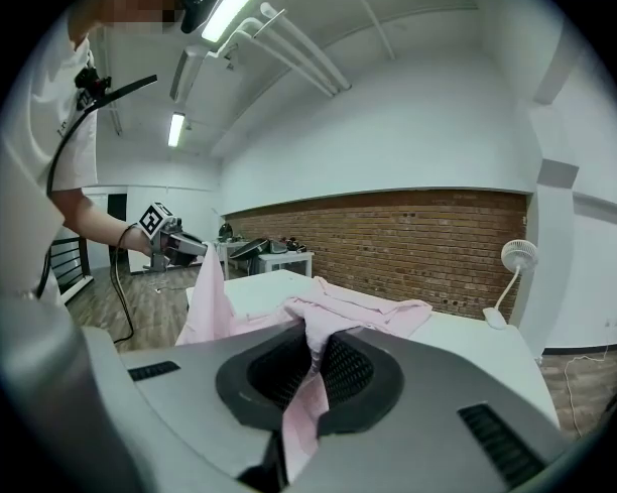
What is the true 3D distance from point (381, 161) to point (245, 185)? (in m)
About 2.591 meters.

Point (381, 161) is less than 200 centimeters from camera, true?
Yes

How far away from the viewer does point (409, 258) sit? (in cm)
About 124.0 centimeters from the camera.

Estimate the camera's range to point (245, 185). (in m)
Point (245, 185) sits about 2.849 meters away.

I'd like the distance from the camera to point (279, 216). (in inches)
Roughly 94.5 inches.

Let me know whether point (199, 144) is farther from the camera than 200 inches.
No

